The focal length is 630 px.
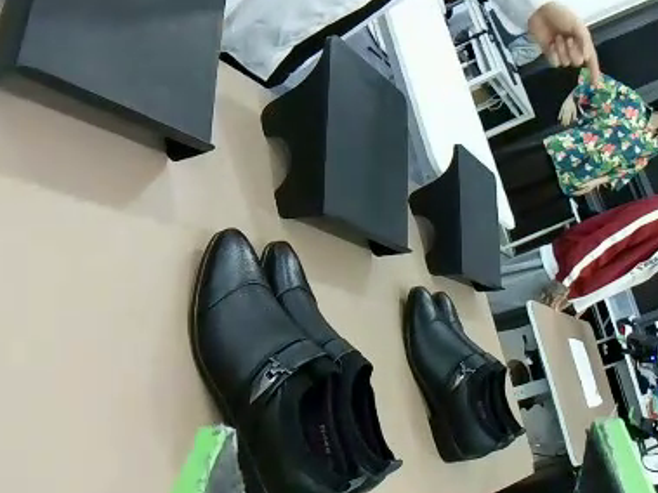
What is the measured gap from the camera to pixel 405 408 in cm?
83.1

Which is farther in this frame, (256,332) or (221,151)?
(221,151)

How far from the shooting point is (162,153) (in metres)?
0.609

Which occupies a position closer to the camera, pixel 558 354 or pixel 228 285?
pixel 228 285

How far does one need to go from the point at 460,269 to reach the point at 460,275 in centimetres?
1.0

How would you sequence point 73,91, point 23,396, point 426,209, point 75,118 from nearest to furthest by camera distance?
1. point 23,396
2. point 73,91
3. point 75,118
4. point 426,209

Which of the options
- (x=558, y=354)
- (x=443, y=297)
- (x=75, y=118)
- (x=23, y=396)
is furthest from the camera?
(x=558, y=354)

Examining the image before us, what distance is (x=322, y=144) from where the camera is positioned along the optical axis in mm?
736

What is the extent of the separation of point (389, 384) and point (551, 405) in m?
1.447

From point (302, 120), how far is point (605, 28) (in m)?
5.271

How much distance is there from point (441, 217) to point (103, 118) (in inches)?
27.63

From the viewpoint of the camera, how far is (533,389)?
2035 mm

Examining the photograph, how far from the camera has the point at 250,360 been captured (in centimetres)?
52.4

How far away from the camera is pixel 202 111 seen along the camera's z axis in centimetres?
56.0

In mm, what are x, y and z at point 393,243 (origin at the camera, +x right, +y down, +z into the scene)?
(86, -4, 850)

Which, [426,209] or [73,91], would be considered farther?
[426,209]

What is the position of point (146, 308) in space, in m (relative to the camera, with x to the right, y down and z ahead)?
(-0.156, 0.051, 0.519)

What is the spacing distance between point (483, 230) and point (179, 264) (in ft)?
2.392

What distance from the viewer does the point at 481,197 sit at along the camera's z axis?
117.1cm

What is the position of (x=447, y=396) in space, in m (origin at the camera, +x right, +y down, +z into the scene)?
(0.163, 0.211, 0.856)

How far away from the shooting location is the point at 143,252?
0.538m

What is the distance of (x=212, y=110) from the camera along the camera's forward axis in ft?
1.877

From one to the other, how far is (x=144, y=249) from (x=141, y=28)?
0.191 metres
